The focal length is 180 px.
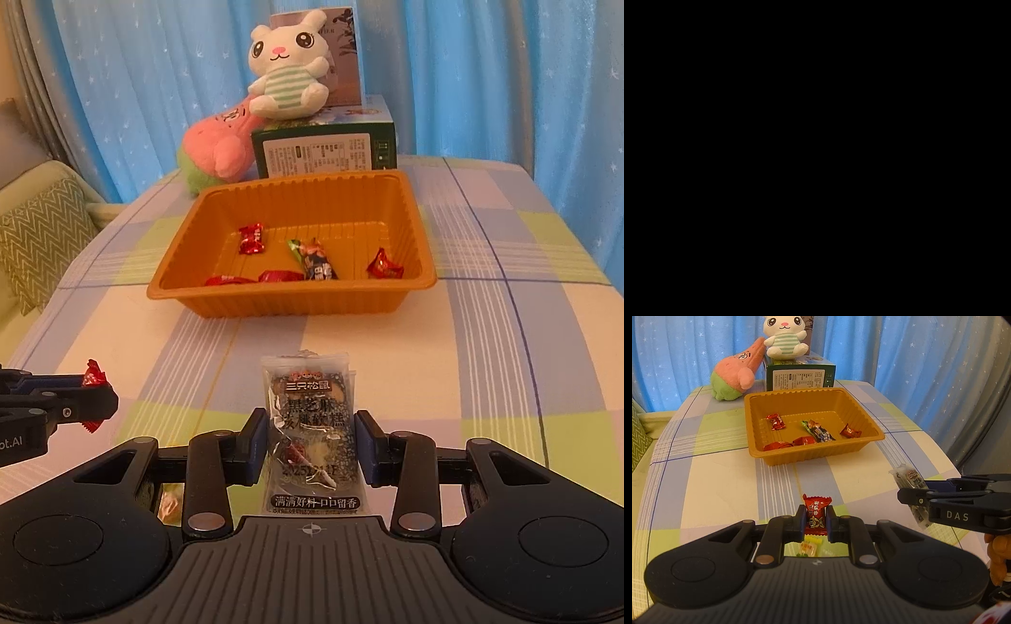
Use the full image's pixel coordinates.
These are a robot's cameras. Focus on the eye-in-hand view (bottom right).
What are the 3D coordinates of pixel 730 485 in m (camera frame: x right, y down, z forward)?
(-0.155, 0.035, 0.293)

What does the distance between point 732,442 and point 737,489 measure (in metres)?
0.132

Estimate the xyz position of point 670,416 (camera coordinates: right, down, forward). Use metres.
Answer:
(-0.815, -0.280, 0.708)

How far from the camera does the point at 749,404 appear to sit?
0.354 m

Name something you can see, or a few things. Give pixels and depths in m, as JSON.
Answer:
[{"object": "red wrapped candy", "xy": [817, 514], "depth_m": 0.146}, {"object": "green box", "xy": [799, 376], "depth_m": 0.448}, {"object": "yellow candy", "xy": [808, 547], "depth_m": 0.229}, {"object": "orange tray", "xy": [811, 456], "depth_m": 0.346}, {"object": "pink plush", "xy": [735, 376], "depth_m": 0.431}, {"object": "white plush rabbit", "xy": [786, 334], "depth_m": 0.379}]

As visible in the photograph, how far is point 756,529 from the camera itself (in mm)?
91

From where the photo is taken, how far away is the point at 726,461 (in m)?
0.327

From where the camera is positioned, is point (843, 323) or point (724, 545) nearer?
point (724, 545)

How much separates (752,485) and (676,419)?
374 mm

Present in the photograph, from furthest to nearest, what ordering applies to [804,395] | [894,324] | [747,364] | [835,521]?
[894,324]
[747,364]
[804,395]
[835,521]

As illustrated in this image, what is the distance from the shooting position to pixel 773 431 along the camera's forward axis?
15.65 inches

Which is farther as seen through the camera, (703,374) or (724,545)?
(703,374)

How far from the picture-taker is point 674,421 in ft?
1.284

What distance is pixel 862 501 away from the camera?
1.012 feet

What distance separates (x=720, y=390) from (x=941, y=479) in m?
0.667

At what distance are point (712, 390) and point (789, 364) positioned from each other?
285mm

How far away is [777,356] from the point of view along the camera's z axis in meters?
0.402

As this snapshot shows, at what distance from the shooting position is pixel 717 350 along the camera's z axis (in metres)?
0.605
